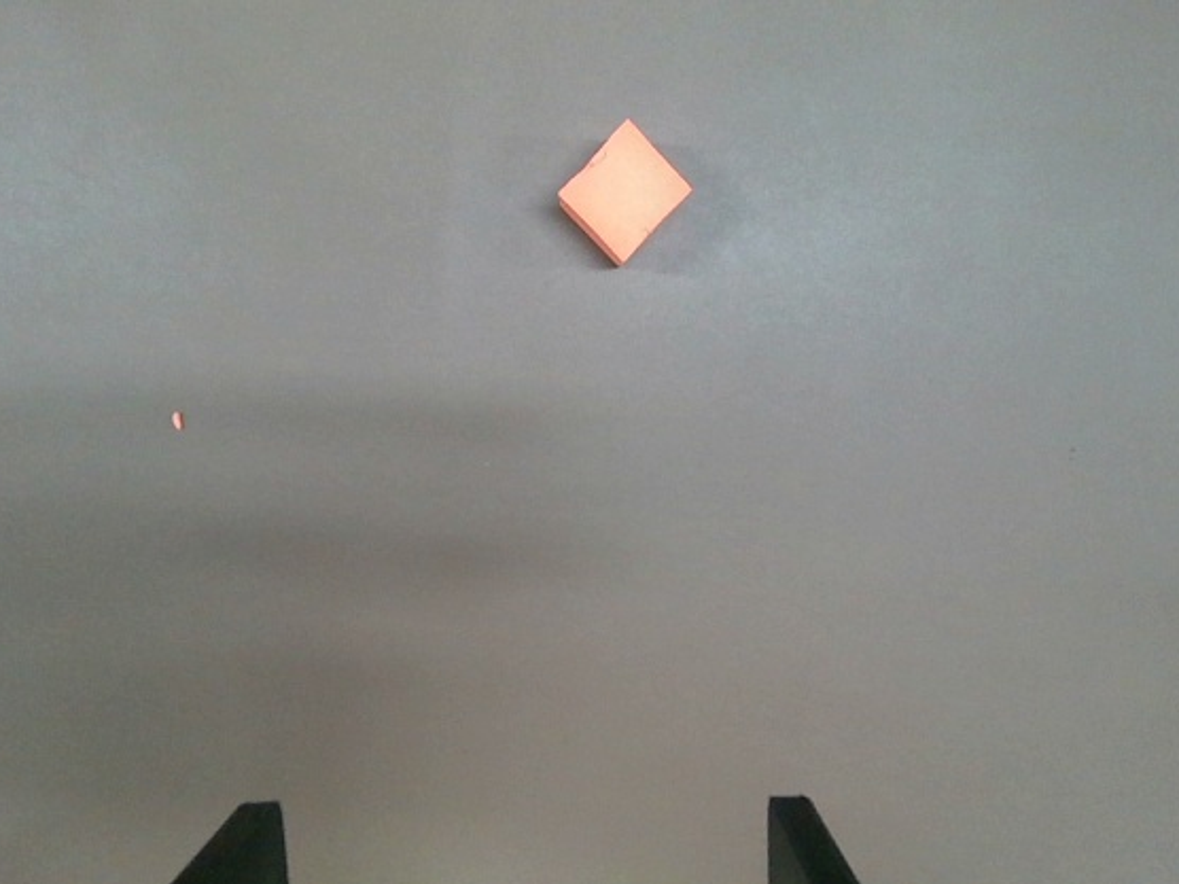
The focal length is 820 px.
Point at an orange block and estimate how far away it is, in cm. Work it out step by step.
Position in the image: (626, 191)
Opposite edges: (585, 232), (661, 155)
Size in the image = sqrt((661 - 585)**2 + (232 - 155)**2) = 108 px
Real size ~ 6.7 cm
Distance from the camera = focal length * real size / size in the image = 820 * 6.7 / 108 = 50.9 cm
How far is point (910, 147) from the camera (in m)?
0.557
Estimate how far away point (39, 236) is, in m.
0.588
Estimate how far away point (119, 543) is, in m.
0.644
